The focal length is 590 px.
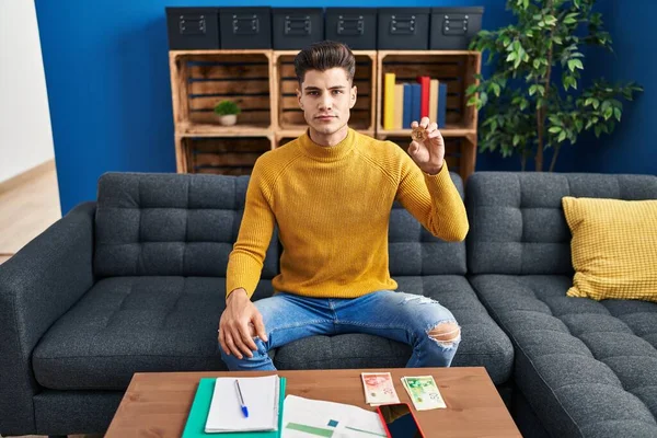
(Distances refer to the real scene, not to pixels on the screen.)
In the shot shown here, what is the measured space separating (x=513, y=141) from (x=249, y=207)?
68.8 inches

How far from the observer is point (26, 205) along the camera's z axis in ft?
15.4

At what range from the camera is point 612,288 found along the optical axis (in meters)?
1.91

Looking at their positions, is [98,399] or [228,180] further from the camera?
[228,180]

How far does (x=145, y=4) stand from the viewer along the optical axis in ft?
10.7

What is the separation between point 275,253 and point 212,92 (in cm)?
159

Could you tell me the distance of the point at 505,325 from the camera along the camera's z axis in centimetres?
176

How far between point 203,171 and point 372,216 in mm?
2054

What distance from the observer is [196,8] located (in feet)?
9.50

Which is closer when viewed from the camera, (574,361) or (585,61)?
(574,361)

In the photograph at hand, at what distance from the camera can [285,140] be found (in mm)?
3418

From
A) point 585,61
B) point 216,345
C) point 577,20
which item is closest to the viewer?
point 216,345

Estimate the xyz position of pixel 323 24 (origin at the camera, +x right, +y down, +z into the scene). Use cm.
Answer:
(-2, -97, 294)

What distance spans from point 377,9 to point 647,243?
168cm

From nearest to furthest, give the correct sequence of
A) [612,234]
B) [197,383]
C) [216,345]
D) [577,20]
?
[197,383] → [216,345] → [612,234] → [577,20]

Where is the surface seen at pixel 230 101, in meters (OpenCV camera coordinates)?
(-0.55, -0.66, 3.28)

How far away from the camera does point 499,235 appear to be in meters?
2.12

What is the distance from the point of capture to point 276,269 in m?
2.11

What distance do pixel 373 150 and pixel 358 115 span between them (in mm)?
1729

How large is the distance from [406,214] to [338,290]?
0.55 m

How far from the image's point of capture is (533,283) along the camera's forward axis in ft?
6.76

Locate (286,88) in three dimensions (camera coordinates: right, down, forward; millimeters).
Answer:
(-242, -750, 3369)

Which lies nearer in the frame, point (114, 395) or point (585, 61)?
point (114, 395)
